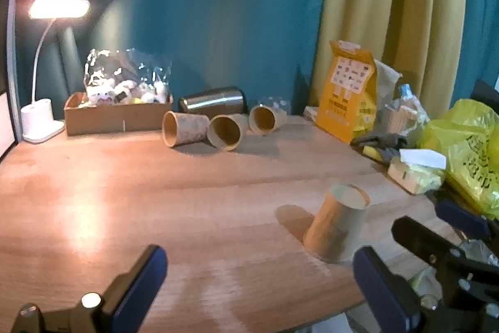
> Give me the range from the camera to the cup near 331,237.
28.4 cm
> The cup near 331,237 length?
10.0 cm
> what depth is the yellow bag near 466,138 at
45.8 cm
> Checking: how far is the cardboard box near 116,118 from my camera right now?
47.8 cm
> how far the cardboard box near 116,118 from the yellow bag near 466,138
81.9 cm
